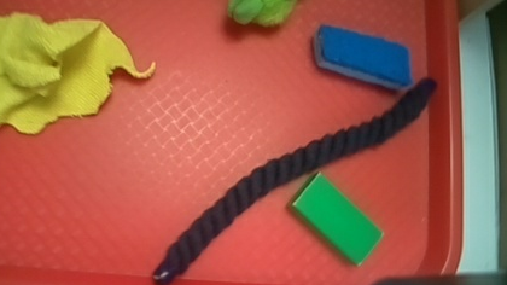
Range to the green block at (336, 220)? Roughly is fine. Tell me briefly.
Roughly 26 centimeters from the viewpoint.
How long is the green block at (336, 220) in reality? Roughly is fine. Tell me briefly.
6 centimeters, roughly.
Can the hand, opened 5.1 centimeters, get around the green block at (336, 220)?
yep
